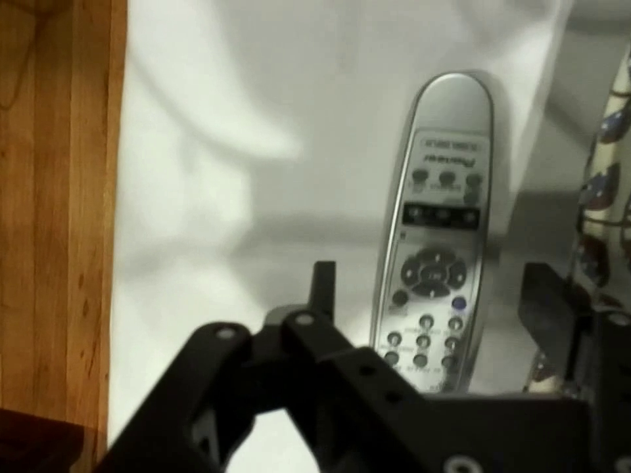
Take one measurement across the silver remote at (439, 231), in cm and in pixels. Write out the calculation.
True size ≈ 4.7 cm
Endpoints: (386, 224), (486, 238)
Size in pixels = sqrt((486 - 386)^2 + (238 - 224)^2) = 101 px
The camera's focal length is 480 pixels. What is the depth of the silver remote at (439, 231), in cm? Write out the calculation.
Depth = focal length * true size / size in pixels = 480 * 4.7 / 101 = 22.3 cm
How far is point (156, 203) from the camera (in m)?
0.250
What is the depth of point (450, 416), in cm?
8.8
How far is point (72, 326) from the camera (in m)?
0.879
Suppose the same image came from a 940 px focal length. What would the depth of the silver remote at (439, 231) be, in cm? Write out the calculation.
Depth = focal length * true size / size in pixels = 940 * 4.7 / 101 = 43.7 cm
